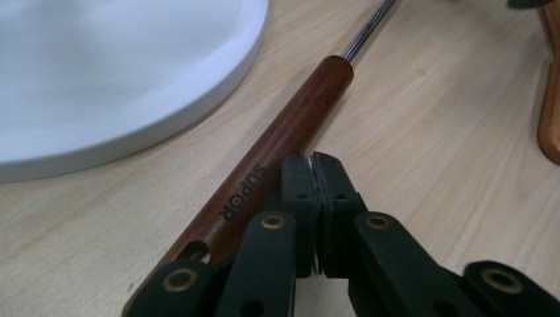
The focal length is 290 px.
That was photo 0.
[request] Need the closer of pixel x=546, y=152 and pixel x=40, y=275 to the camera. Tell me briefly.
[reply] Closer: pixel x=40, y=275
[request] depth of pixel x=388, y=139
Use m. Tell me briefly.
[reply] Estimated at 0.13 m.
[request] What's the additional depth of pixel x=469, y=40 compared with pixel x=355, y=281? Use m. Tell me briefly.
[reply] Roughly 0.12 m.
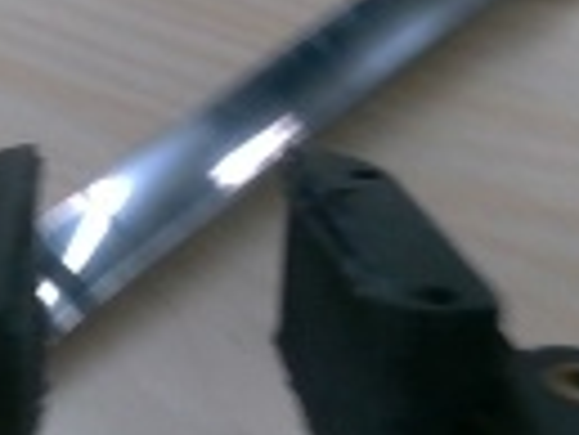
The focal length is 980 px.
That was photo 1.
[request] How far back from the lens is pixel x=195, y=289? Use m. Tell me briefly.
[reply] Looks like 0.16 m.
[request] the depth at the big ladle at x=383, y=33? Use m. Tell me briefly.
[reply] Somewhere near 0.18 m.
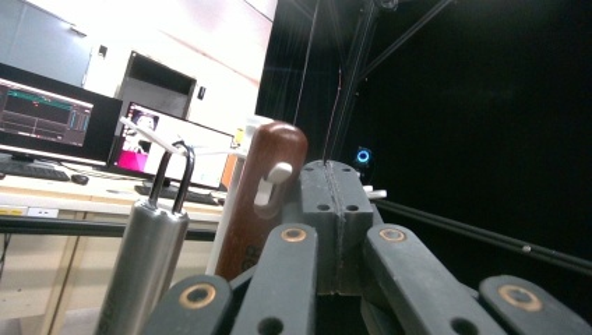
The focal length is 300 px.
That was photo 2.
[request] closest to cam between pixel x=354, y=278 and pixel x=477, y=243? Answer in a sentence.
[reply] Pixel x=354, y=278 is closest.
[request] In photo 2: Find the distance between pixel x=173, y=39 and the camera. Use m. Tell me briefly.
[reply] Approximately 3.91 m.
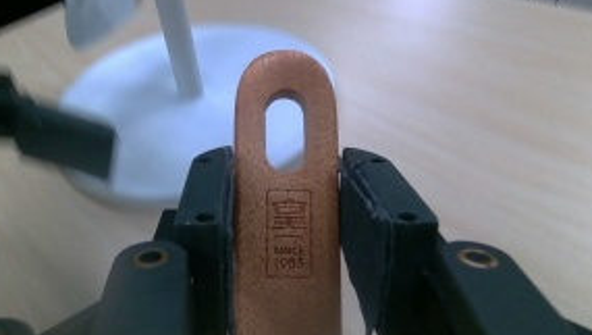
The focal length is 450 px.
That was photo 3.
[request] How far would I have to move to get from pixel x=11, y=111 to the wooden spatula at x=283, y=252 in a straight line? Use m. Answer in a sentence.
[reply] I'd say 0.13 m.
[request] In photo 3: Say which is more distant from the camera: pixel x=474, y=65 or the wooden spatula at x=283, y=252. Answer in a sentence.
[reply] Pixel x=474, y=65 is more distant.
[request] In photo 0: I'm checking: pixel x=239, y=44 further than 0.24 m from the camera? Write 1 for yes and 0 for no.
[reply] 0
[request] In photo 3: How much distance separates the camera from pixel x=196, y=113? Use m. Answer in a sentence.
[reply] It's roughly 0.30 m from the lens.
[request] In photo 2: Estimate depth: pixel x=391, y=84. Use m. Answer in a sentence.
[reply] It's roughly 1.45 m from the lens.
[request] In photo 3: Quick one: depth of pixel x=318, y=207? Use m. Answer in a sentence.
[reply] It's 0.09 m away.
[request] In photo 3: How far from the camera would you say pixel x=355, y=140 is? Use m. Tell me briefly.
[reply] Close to 0.29 m.
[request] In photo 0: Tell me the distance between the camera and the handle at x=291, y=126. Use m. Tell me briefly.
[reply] Somewhere near 0.10 m.
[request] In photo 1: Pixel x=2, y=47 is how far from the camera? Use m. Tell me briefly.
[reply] Estimated at 0.18 m.
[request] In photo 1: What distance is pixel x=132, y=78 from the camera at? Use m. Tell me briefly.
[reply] Roughly 0.18 m.
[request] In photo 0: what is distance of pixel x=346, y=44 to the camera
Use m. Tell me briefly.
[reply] Depth: 0.16 m.
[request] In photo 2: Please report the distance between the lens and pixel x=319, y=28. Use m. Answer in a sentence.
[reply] Its depth is about 1.56 m.
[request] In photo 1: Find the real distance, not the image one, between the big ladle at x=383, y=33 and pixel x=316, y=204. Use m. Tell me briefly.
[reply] Looks like 0.09 m.
